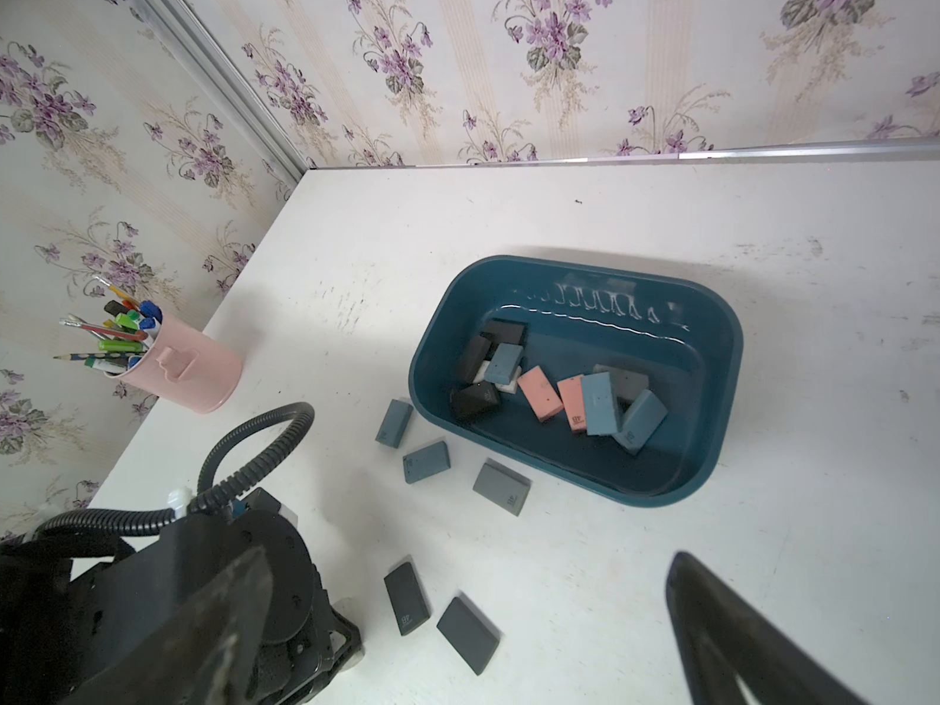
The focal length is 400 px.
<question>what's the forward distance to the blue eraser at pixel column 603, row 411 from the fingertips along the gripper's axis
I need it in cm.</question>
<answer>About 19.5 cm along the axis.</answer>
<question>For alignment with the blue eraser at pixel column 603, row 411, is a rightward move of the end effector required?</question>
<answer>Yes</answer>
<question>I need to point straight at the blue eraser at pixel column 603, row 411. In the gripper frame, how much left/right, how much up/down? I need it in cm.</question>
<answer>Go 11.0 cm right and 9.1 cm down.</answer>
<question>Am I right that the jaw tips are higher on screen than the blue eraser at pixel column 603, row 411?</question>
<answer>No.</answer>
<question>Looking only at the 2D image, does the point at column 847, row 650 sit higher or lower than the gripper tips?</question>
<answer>In the 2D image, the point at column 847, row 650 appears lower than the gripper tips.</answer>
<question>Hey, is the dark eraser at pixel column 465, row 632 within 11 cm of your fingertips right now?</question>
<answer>No</answer>
